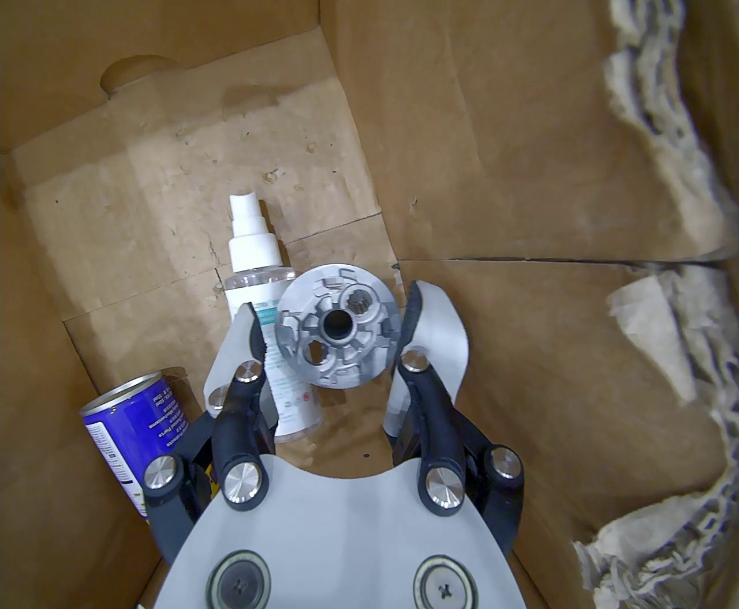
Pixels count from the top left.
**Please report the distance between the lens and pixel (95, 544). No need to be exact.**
roughly 6 inches

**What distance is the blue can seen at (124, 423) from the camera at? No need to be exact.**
roughly 6 inches

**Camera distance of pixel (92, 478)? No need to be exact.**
roughly 6 inches

